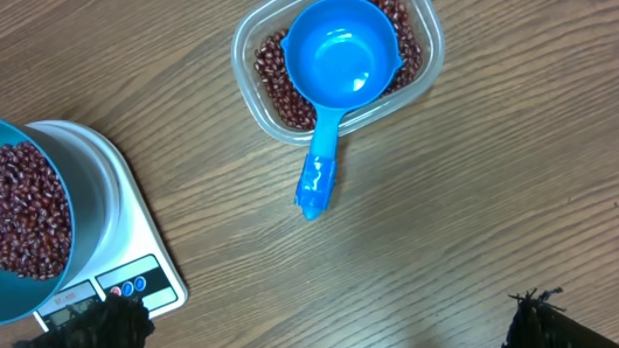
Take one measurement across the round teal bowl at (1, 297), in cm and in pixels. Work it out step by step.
Real span ~ 14.8 cm
Opposite edges: (31, 129), (31, 312)
Span in pixels = 312 - 129 = 183 px
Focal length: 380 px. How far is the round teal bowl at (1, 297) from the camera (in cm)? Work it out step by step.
Depth = focal length * real span / span in pixels = 380 * 14.8 / 183 = 30.7 cm
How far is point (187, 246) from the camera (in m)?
0.387
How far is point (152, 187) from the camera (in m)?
0.383
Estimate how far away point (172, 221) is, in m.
0.385
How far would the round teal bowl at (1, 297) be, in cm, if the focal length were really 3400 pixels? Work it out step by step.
Depth = focal length * real span / span in pixels = 3400 * 14.8 / 183 = 275.0 cm
